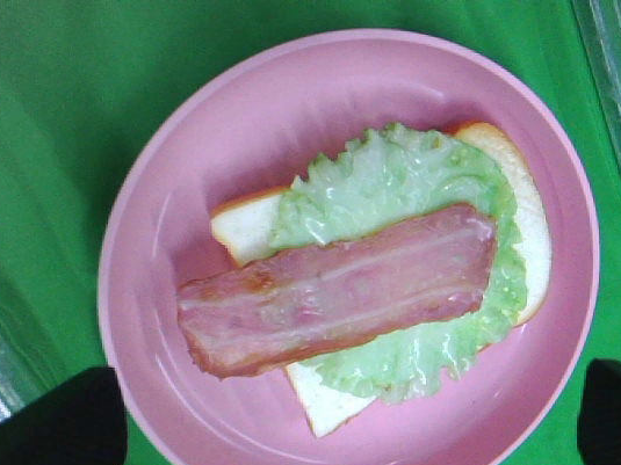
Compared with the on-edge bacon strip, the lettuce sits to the right in the photo.
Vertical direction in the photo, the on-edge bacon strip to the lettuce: up.
